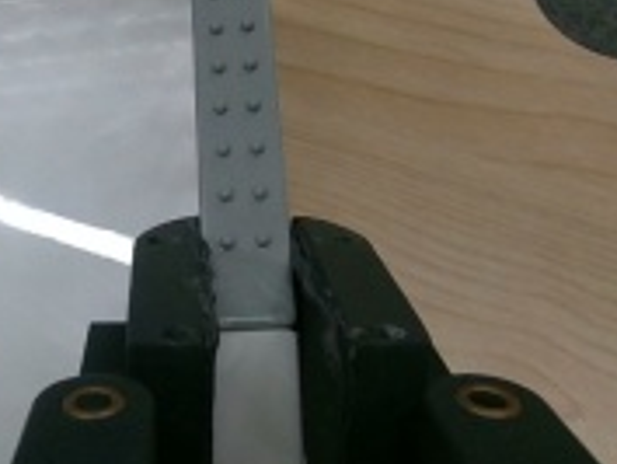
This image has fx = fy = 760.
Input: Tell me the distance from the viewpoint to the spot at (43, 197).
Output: I'd say 18.1 cm.
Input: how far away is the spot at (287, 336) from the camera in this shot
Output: 8.6 cm from the camera.
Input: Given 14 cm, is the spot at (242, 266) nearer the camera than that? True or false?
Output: true
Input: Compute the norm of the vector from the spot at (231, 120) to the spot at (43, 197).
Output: Roughly 9.9 cm in a straight line.
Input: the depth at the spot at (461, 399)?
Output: Approximately 7.3 cm.
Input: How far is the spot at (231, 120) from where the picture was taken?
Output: Roughly 9.8 cm from the viewpoint.
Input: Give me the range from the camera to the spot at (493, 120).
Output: Estimated at 18.3 cm.
